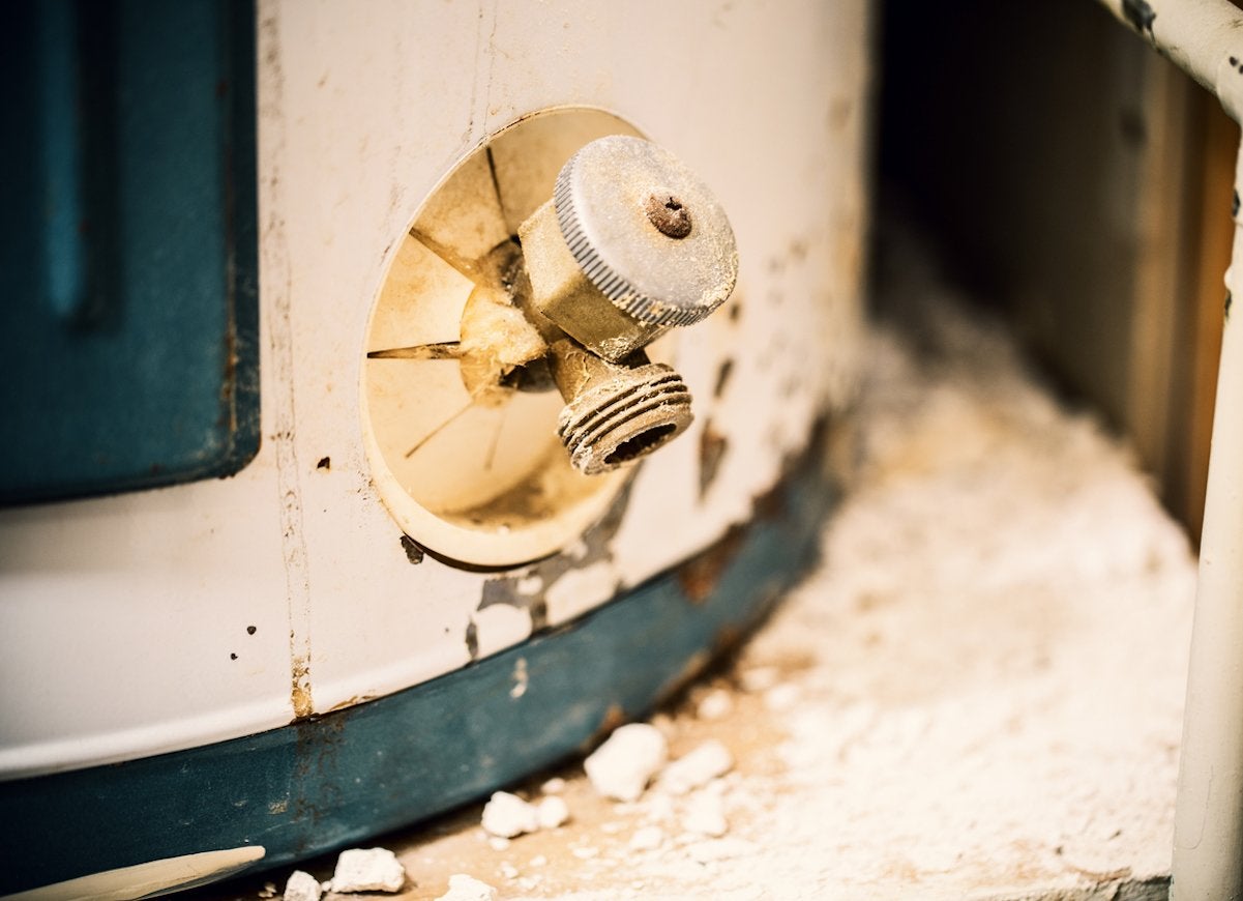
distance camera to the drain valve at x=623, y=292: 33.2 centimetres
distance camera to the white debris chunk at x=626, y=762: 39.5 centimetres
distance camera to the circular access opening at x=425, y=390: 36.8 centimetres
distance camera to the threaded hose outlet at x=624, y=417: 34.1 centimetres
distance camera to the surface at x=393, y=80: 33.4 centimetres
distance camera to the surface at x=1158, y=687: 43.2 centimetres
